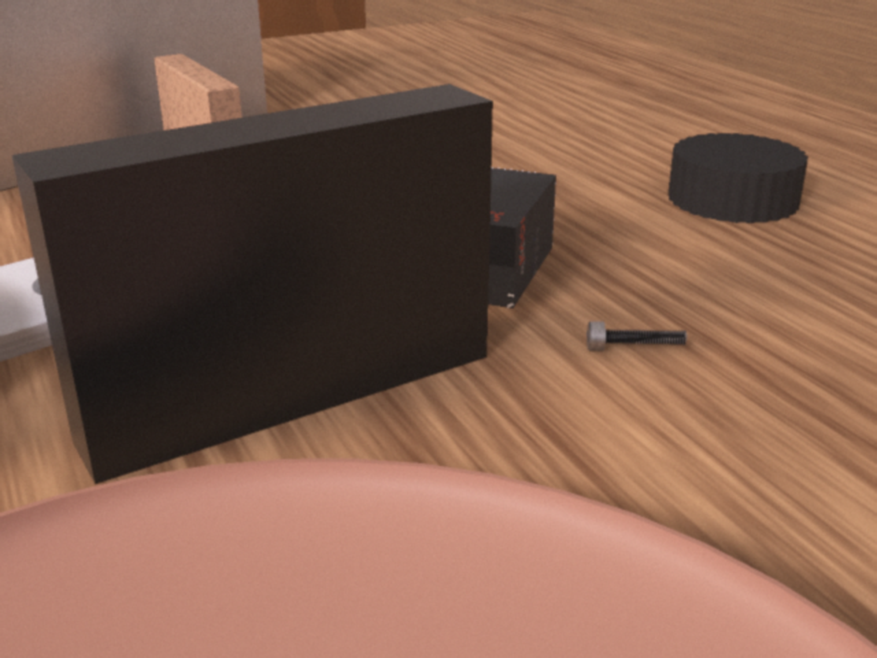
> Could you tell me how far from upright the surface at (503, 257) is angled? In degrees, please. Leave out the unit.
0
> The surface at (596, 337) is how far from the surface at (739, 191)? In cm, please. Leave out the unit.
13.3
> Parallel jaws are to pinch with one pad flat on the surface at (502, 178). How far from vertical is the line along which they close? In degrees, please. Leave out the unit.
0
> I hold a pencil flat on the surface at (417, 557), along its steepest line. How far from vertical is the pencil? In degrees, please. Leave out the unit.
70
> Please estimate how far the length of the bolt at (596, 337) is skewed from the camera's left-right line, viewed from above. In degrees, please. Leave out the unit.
2
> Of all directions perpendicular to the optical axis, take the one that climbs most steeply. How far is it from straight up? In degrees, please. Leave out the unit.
28
